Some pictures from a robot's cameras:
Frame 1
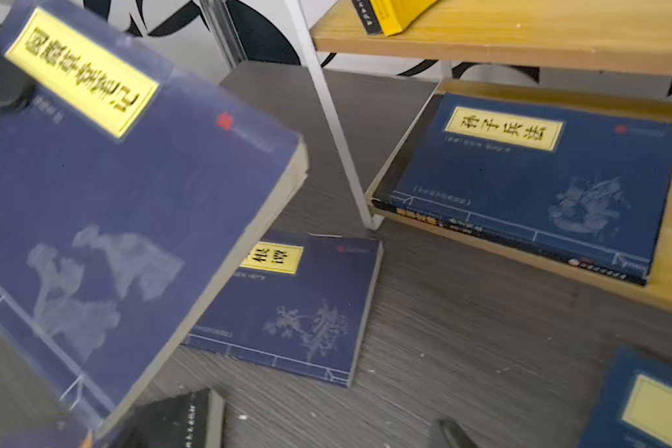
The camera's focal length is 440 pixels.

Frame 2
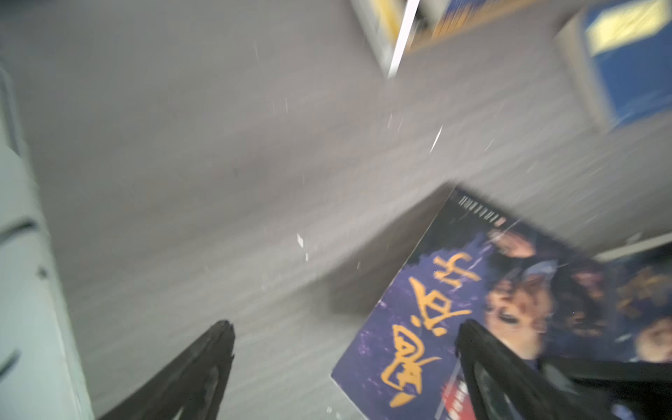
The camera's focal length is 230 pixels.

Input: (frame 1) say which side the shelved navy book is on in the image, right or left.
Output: Left.
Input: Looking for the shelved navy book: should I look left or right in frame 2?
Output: Right.
